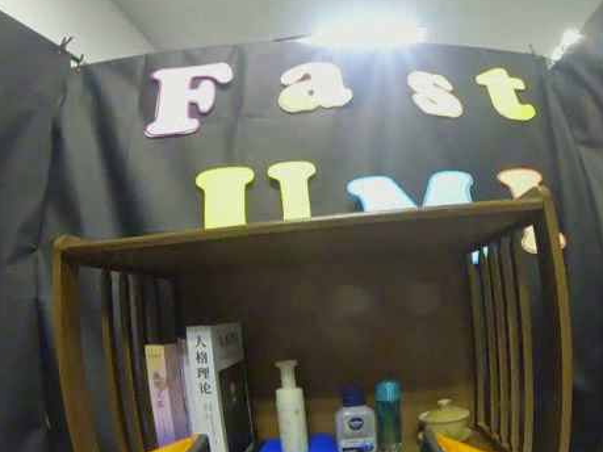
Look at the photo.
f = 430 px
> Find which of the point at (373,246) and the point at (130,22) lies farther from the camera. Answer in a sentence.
The point at (130,22) sits farther back.
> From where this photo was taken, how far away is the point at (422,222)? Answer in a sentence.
It's 17.2 inches away.
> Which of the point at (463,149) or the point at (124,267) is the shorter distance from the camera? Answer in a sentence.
The point at (124,267) is the nearer one.
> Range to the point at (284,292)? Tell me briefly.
Estimated at 29.4 inches.
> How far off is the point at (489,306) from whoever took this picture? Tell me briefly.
Estimated at 23.4 inches.
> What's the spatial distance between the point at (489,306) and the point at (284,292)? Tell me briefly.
Approximately 13.7 inches.
